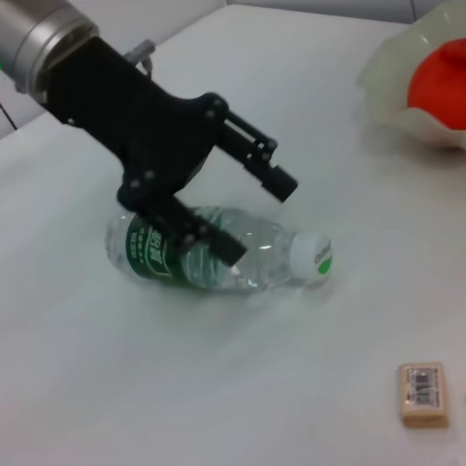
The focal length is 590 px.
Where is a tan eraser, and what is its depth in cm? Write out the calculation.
Location: (421, 379)
Edge pixels: (423, 363), (425, 427)
Size in pixels = √((425 - 423)² + (427 - 363)²) = 64 px
Actual size ≈ 3.3 cm
Distance = focal length · actual size / size in pixels = 590 · 3.3 / 64 = 30.4 cm
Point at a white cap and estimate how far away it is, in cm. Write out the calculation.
Location: (311, 248)
Edge pixels: (309, 278), (313, 233)
Size in pixels = √((313 - 309)² + (278 - 233)²) = 45 px
Actual size ≈ 3.0 cm
Distance = focal length · actual size / size in pixels = 590 · 3.0 / 45 = 39.3 cm
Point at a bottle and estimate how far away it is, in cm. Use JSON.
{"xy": [281, 256], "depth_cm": 38.7}
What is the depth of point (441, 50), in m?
0.442
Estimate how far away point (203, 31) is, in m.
0.928
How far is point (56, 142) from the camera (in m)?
0.802
